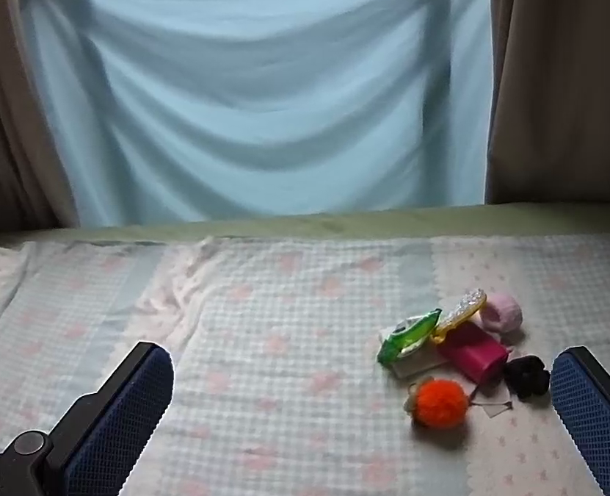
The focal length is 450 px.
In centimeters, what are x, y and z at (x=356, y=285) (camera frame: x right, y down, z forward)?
(9.4, 6.9, 82.9)

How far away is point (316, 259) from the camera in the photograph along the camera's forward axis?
35.39 inches

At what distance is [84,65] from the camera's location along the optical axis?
1.072 m

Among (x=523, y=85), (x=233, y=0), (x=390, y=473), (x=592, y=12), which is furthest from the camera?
(x=233, y=0)

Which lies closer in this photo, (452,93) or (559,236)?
(559,236)

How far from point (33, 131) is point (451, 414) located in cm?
113.7

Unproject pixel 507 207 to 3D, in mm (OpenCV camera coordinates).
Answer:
(458, -89, 952)

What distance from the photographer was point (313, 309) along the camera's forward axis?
79.9 cm

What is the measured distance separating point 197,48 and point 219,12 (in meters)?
0.106

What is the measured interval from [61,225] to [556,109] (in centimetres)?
132.2

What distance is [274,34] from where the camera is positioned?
997 mm

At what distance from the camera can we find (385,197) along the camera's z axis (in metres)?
1.235

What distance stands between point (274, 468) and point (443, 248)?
20.87 inches

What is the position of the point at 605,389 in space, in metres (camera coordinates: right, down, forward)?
(0.064, 0.032, 0.079)

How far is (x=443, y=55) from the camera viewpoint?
0.985m

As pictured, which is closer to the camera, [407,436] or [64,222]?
[407,436]

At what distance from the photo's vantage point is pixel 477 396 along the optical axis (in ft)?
1.991

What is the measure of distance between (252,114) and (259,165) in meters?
0.146

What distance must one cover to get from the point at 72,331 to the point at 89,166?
2.075ft

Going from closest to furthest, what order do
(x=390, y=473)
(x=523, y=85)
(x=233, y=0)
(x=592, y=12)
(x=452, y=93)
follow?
(x=390, y=473) → (x=592, y=12) → (x=523, y=85) → (x=233, y=0) → (x=452, y=93)

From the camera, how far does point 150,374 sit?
0.105 metres

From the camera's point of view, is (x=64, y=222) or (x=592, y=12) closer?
(x=592, y=12)

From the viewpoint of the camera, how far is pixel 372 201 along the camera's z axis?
4.086 ft
